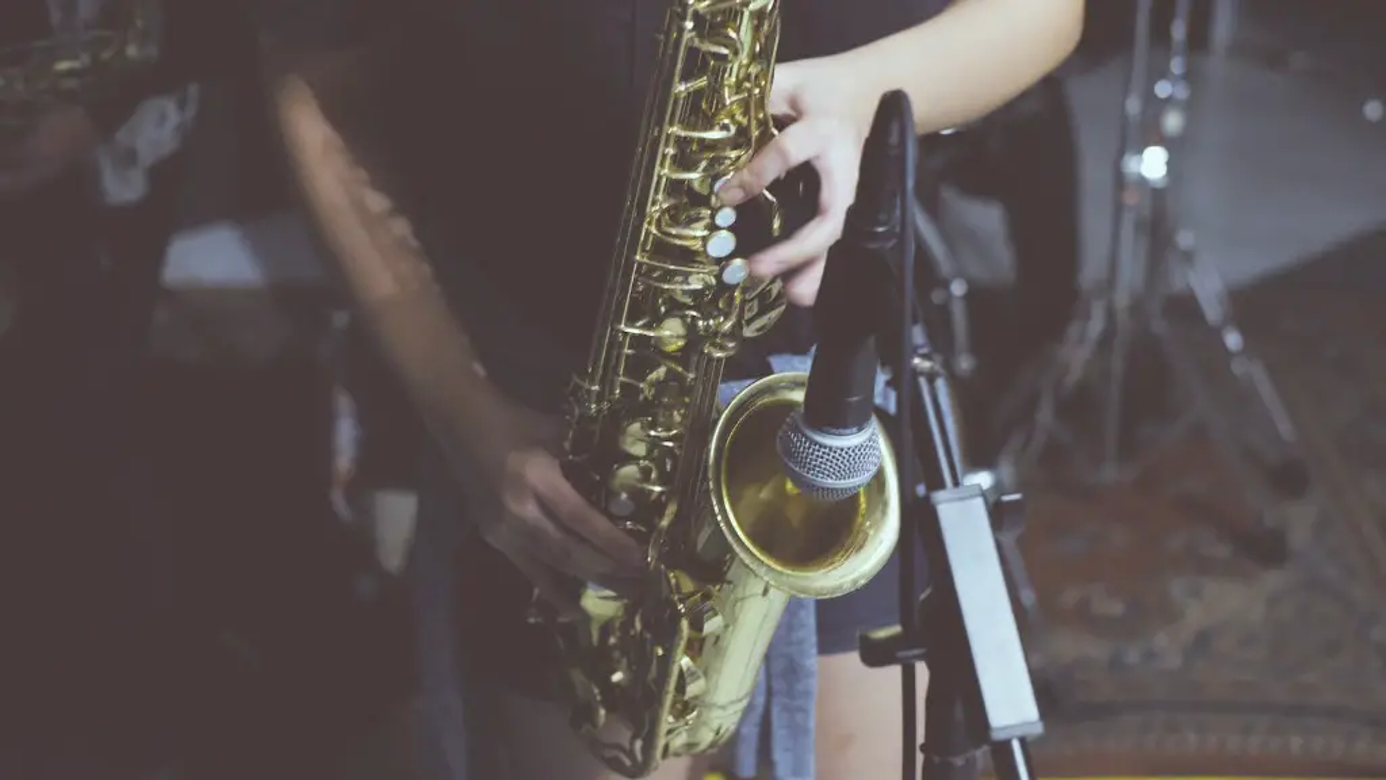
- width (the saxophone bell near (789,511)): 12 cm
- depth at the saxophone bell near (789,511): 109 cm
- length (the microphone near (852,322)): 18 cm
